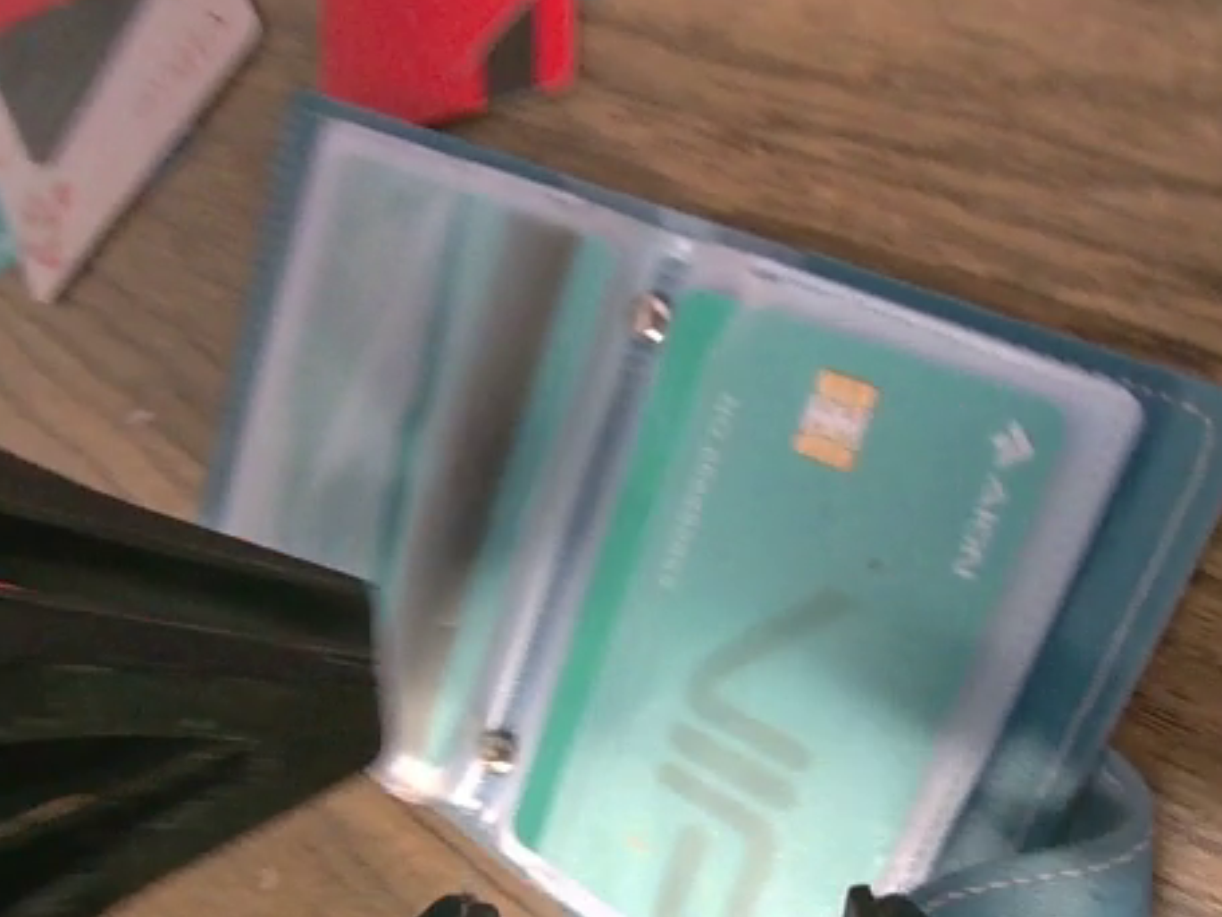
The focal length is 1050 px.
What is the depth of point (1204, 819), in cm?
12.1
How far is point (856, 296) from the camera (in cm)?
13.2
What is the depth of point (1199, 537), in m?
0.119
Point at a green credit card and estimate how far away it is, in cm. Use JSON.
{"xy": [834, 492], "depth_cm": 13.1}
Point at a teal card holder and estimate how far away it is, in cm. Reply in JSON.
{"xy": [620, 438], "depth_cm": 14.5}
